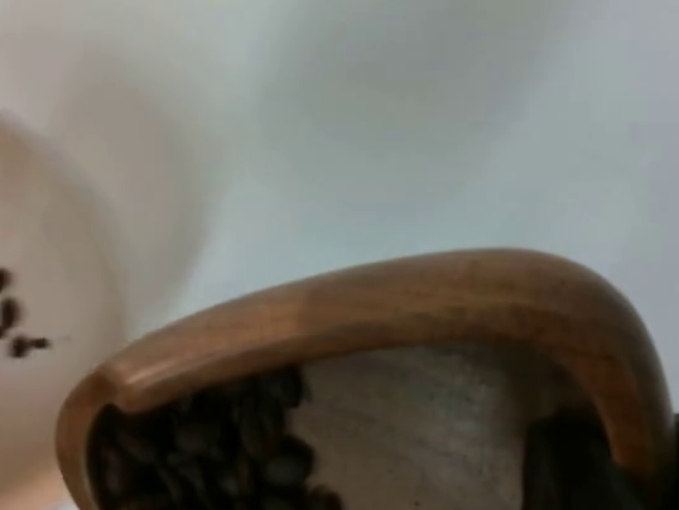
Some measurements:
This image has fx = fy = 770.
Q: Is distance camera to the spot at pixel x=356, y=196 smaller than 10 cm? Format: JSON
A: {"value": false}
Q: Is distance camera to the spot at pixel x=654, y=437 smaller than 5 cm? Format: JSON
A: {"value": false}
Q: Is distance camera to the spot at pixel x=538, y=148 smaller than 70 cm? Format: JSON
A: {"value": true}
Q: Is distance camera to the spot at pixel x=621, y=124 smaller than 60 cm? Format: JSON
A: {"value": true}
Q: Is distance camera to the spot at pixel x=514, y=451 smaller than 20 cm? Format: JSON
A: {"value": true}
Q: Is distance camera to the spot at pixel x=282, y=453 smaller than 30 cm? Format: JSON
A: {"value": true}
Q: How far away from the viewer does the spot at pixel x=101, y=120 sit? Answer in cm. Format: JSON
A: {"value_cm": 31.6}
